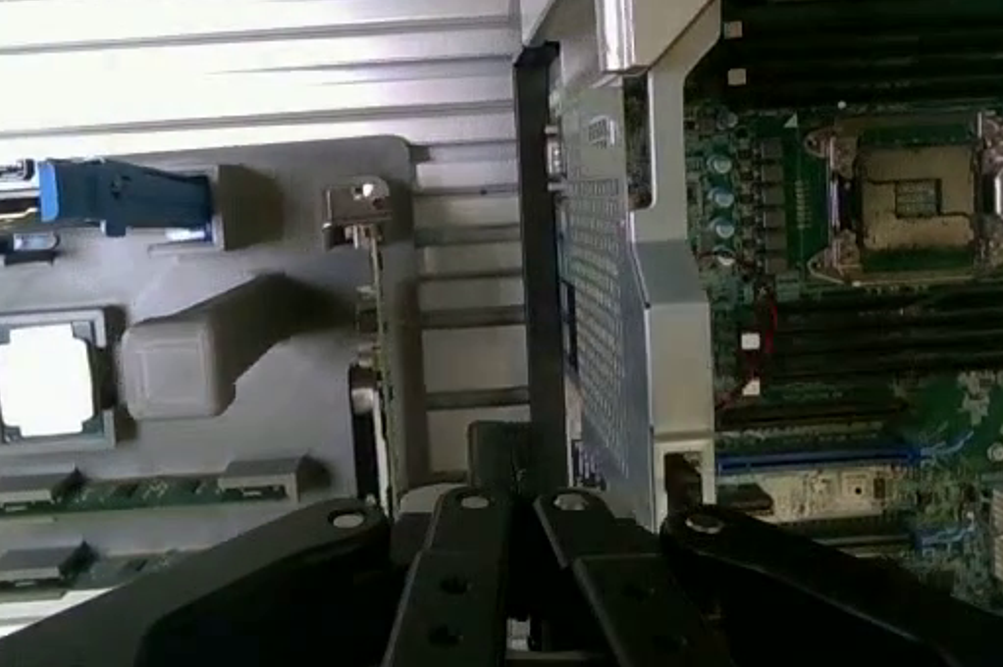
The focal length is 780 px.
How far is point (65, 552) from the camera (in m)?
0.359
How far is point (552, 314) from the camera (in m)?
0.352
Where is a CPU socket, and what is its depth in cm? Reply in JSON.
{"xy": [915, 183], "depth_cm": 34.6}
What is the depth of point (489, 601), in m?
0.083
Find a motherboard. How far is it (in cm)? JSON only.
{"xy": [882, 144], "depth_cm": 34.5}
